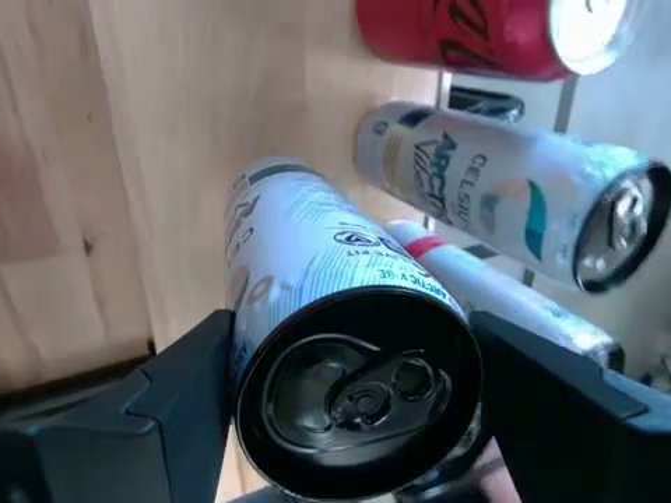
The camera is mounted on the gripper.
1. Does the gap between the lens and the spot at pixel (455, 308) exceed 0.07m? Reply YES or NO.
YES
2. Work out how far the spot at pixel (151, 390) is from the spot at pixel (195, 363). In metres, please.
0.01m
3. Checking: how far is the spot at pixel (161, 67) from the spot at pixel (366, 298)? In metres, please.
0.19m
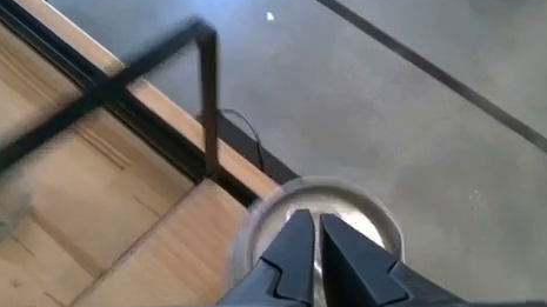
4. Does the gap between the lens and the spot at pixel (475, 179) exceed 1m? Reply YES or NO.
YES
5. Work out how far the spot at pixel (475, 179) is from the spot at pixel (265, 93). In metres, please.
0.88m
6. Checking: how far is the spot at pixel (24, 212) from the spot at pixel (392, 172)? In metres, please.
1.28m
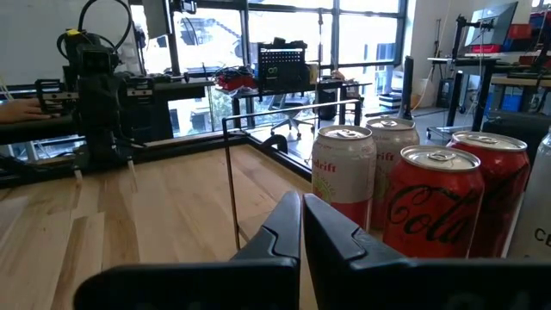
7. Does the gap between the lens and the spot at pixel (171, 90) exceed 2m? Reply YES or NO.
NO
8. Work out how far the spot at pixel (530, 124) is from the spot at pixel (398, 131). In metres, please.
2.68m
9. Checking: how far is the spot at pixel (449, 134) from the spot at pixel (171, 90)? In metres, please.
3.29m
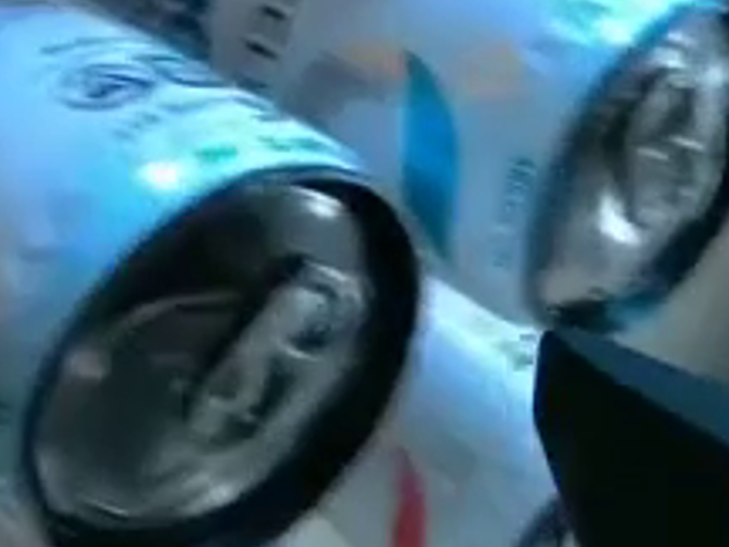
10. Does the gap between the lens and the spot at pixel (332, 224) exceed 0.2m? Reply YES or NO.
NO
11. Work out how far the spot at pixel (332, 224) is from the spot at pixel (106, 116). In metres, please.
0.03m
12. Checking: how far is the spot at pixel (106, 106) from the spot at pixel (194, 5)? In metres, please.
0.07m
